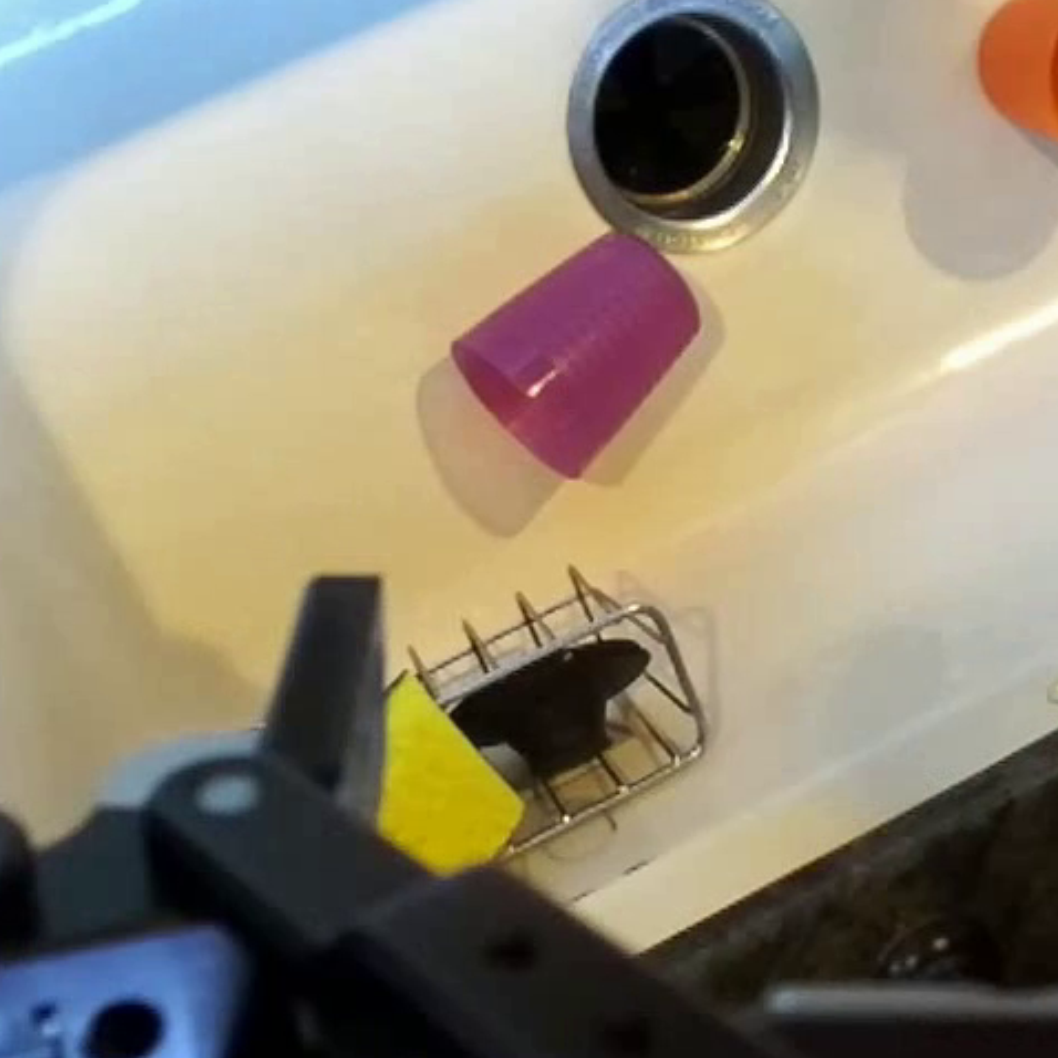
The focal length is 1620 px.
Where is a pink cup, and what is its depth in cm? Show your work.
Location: (572, 350)
Edges: (501, 424), (666, 260)
Size in the image = sqrt((666 - 501)**2 + (424 - 260)**2) = 233 px
Real size ~ 9.2 cm
Distance from the camera = focal length * real size / size in the image = 1620 * 9.2 / 233 = 64.0 cm
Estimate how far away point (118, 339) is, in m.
0.628
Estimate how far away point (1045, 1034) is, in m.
0.095
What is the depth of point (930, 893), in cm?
54.8
